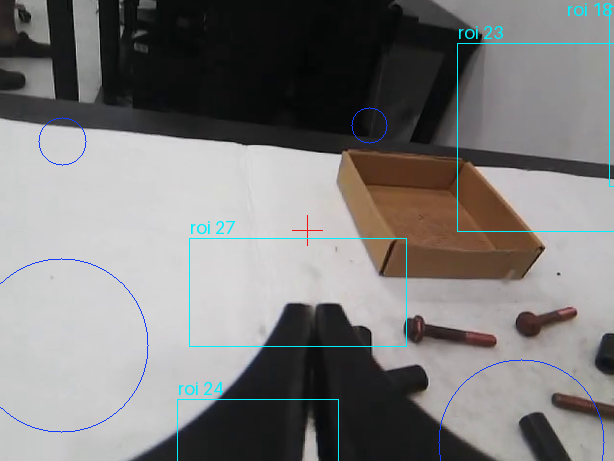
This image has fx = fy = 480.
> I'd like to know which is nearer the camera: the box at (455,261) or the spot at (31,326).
The spot at (31,326).
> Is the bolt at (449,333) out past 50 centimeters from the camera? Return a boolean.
False
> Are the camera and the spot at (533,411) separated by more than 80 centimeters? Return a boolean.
False
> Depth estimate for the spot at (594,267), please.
Roughly 50.7 centimeters.
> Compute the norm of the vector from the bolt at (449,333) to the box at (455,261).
Roughly 7.6 centimeters.
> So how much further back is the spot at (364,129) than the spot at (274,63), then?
Roughly 116.9 centimeters.
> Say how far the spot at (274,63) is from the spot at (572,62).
Roughly 68.7 centimeters.
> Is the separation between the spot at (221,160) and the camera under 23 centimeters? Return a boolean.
False
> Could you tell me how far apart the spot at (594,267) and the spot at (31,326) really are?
Roughly 51.3 centimeters.
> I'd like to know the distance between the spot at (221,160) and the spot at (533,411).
Roughly 36.2 centimeters.
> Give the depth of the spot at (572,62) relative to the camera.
Roughly 109.6 centimeters.
